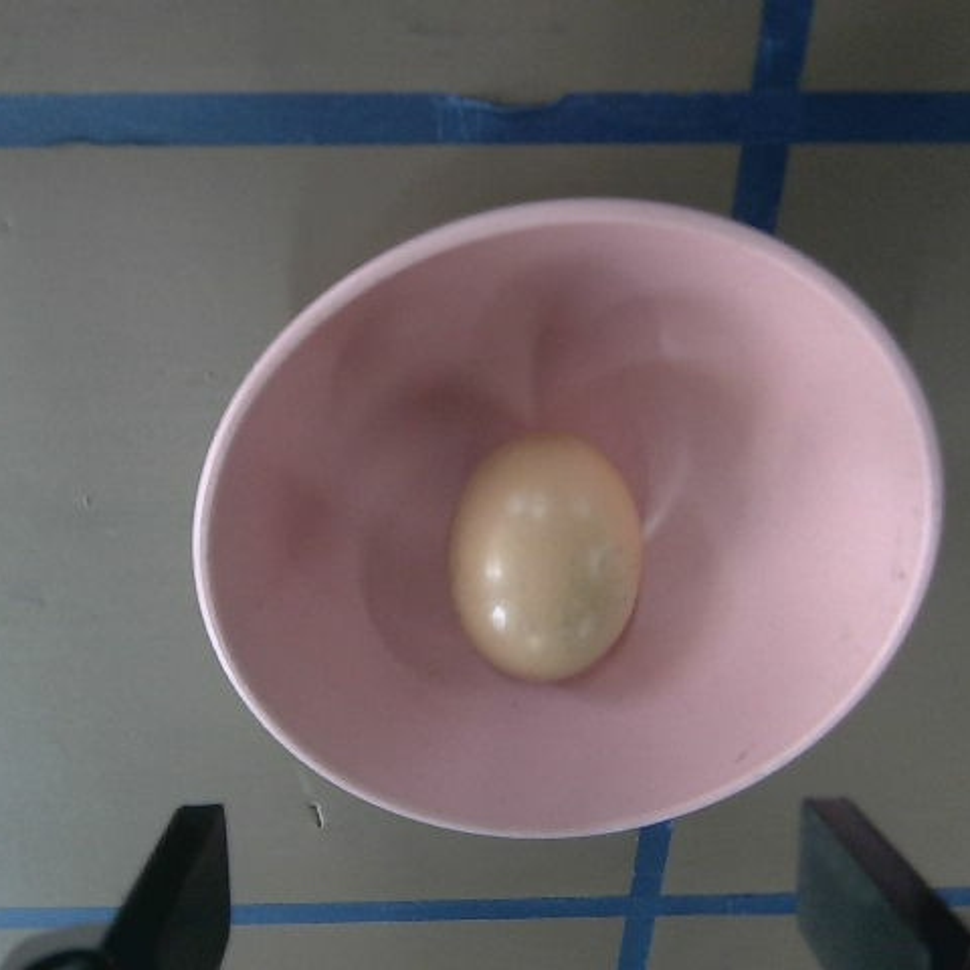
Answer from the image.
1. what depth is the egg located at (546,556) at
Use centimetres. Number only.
19.3
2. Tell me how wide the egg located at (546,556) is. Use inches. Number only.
1.6
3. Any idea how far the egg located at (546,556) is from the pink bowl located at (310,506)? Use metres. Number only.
0.051
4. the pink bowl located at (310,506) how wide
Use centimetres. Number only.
13.2
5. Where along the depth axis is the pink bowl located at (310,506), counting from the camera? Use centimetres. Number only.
19.9
